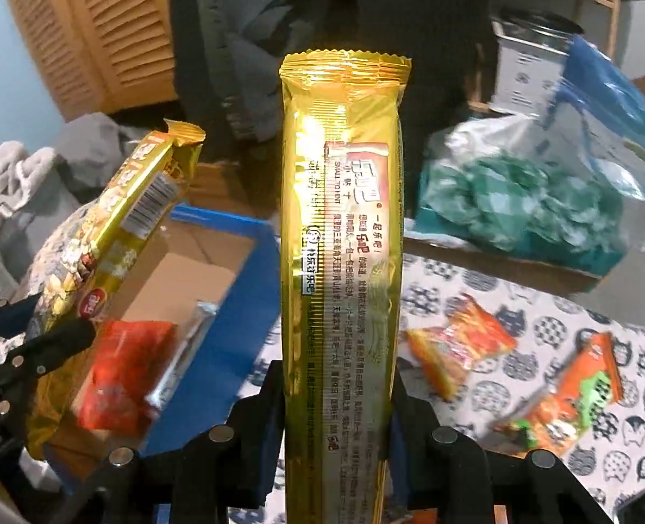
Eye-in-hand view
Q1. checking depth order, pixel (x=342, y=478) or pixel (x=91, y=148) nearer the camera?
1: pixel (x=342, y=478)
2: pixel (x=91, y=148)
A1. 1

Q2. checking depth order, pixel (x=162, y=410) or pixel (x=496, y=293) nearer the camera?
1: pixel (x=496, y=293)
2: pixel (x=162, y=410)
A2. 2

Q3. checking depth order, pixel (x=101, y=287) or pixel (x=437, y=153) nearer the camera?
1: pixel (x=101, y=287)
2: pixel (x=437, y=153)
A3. 1

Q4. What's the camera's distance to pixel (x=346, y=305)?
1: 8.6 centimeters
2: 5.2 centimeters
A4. 1

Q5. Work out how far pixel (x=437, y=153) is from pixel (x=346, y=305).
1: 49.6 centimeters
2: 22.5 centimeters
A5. 1

